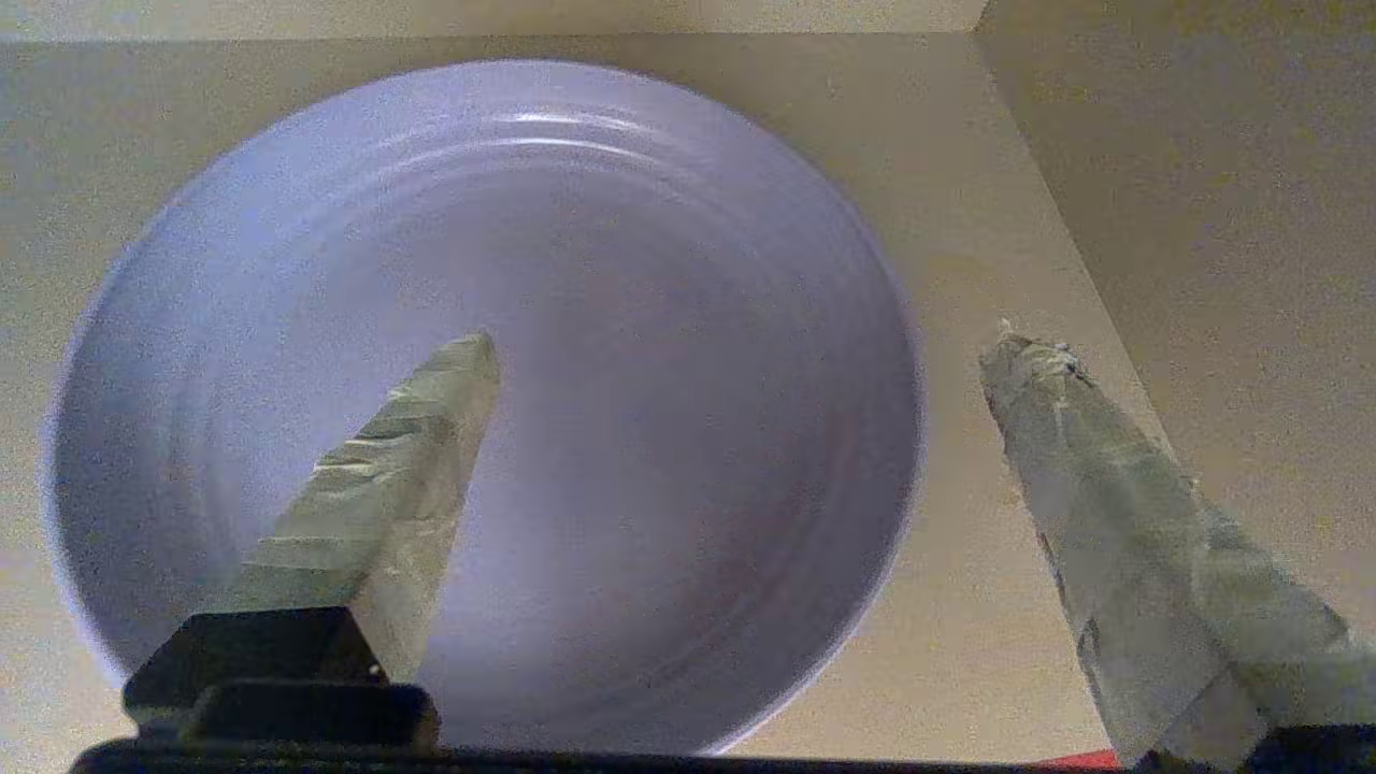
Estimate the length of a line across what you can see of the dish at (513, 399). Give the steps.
Physical size ~ 21.4 cm
Edges: (97, 306), (913, 489)
Size in pixels = sqrt((913 - 97)**2 + (489 - 306)**2) = 836 px
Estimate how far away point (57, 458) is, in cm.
15.8
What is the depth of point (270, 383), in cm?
19.5
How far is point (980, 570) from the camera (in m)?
0.18
